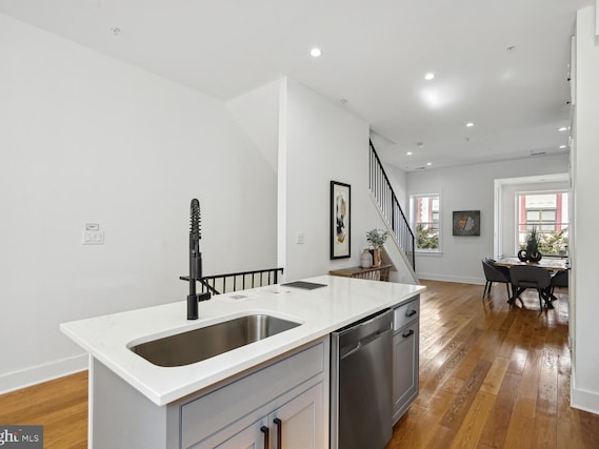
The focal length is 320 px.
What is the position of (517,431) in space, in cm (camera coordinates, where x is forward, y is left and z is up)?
(201, -139, -132)

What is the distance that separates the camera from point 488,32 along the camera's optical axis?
262 centimetres

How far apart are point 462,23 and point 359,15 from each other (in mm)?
843

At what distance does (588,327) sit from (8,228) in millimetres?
4398

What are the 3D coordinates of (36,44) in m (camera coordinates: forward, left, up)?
(2.70, 2.16, 1.48)

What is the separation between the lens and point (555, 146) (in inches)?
240

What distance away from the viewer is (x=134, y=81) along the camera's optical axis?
3.27 metres

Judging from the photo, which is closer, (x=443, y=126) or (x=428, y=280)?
(x=443, y=126)

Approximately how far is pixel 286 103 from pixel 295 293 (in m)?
2.19

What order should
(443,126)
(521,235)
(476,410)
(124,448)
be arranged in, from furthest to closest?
1. (521,235)
2. (443,126)
3. (476,410)
4. (124,448)

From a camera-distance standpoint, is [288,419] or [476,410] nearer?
[288,419]

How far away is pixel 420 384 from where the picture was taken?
105 inches

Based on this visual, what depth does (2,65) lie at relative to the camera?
2.56 metres

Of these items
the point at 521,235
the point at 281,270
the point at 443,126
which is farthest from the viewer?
the point at 521,235

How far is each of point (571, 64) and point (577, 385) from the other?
105 inches

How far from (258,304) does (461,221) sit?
7383mm

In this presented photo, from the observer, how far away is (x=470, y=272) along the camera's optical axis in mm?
7738

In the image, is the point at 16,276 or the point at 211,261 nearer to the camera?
the point at 16,276

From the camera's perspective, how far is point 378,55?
3.00 meters

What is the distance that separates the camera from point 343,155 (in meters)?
4.25

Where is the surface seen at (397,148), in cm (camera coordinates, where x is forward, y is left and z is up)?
(641, -197, 152)

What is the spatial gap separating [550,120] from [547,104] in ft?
2.46

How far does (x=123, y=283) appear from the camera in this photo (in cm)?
317
